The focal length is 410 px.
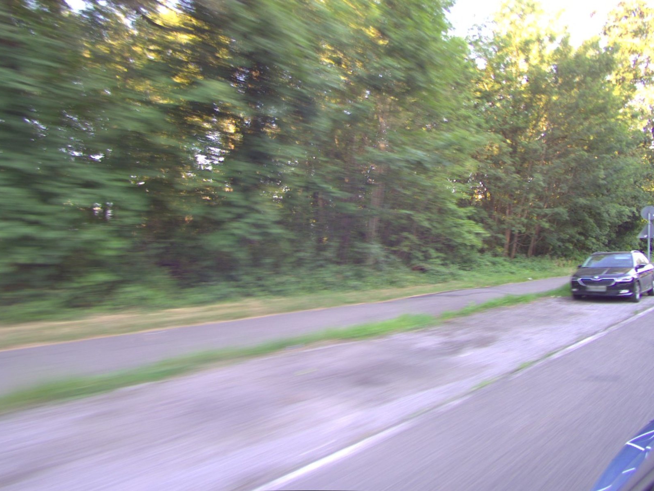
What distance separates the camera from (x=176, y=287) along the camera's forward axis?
1002cm

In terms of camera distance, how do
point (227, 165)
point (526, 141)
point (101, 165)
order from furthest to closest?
point (526, 141), point (227, 165), point (101, 165)

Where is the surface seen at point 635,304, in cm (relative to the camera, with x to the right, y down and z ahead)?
(816, 148, 1104)

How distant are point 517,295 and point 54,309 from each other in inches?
445

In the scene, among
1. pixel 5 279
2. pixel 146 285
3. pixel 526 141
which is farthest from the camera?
pixel 526 141

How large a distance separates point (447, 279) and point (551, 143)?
17.4 meters

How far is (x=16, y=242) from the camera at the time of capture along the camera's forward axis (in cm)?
695

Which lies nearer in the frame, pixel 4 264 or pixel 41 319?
pixel 4 264

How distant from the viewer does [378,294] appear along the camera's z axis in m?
11.5

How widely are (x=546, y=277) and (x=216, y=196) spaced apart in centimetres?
1549

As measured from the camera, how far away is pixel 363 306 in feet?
31.4

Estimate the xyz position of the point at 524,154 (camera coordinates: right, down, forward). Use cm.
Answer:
(1243, -552, 2600)

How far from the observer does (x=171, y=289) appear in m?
9.52

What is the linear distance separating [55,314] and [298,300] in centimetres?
493

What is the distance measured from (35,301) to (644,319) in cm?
1163

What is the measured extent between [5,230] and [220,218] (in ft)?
13.3

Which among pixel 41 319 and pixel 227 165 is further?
pixel 227 165

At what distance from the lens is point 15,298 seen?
7.03m

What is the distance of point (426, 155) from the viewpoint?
1198cm

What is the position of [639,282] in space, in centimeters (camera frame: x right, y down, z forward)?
(894, 102, 1197)

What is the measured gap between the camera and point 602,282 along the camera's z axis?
1202 cm

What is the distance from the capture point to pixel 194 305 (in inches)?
346
